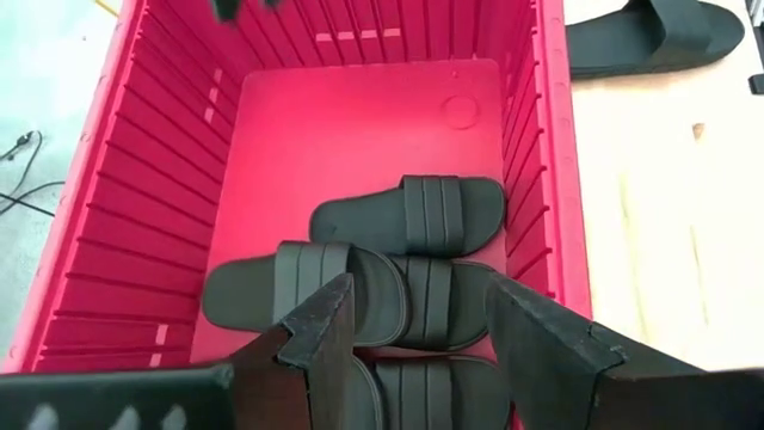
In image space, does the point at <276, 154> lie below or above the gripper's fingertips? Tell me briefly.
The point at <276, 154> appears above the gripper's fingertips in the picture.
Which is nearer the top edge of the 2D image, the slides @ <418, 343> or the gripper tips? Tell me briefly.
The gripper tips are closer to the top edge than the slides @ <418, 343>.
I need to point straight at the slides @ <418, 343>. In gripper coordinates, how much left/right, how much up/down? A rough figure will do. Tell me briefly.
Move the gripper 24 millimeters right and 204 millimeters down.
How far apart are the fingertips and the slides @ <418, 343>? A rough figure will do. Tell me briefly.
Around 314 millimeters, I'd say.
